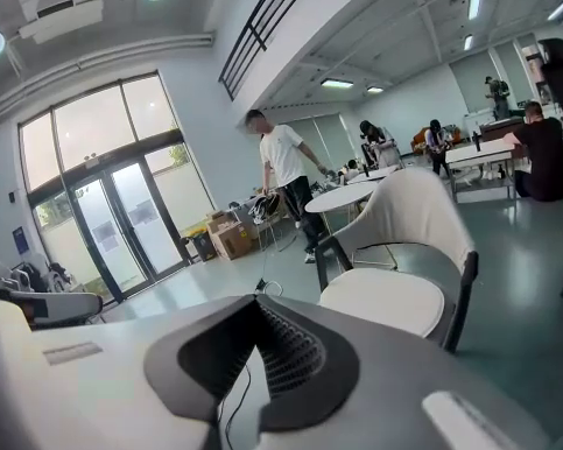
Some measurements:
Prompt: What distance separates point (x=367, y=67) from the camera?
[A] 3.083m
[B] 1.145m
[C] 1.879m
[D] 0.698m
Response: A

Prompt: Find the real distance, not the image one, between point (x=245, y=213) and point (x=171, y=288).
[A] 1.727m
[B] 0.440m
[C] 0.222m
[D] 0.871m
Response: A

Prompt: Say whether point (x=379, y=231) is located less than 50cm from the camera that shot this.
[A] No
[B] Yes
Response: A

